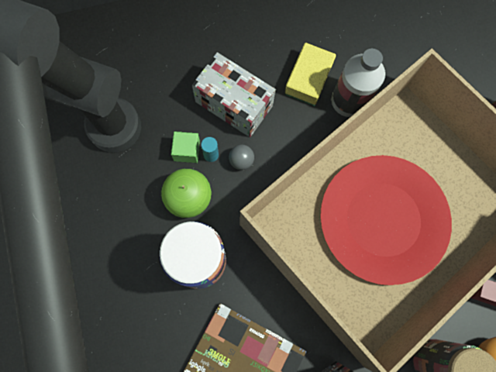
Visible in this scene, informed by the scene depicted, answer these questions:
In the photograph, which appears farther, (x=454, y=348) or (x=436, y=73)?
(x=436, y=73)

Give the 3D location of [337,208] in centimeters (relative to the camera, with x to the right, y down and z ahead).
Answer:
(15.0, 3.7, 79.0)

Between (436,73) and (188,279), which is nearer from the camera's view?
(188,279)

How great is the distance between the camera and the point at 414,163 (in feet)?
2.698

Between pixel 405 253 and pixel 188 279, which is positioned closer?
pixel 188 279

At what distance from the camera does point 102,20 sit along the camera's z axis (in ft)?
2.888

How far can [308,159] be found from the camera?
703 millimetres

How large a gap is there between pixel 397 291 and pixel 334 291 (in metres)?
0.103

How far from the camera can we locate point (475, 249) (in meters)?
0.788

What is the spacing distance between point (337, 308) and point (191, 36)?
54.9 cm

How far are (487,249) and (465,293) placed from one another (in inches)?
5.24

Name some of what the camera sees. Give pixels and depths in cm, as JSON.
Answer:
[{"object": "sponge", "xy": [309, 74], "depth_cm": 82.1}, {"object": "box", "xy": [233, 94], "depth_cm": 77.3}]

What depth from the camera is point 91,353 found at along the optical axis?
74.0cm

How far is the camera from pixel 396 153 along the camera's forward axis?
0.826 m

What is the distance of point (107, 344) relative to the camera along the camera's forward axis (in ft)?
2.438

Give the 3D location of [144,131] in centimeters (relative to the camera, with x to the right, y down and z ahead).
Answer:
(-18.2, -9.6, 83.0)

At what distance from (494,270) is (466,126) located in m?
0.258

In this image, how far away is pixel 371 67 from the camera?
701 millimetres
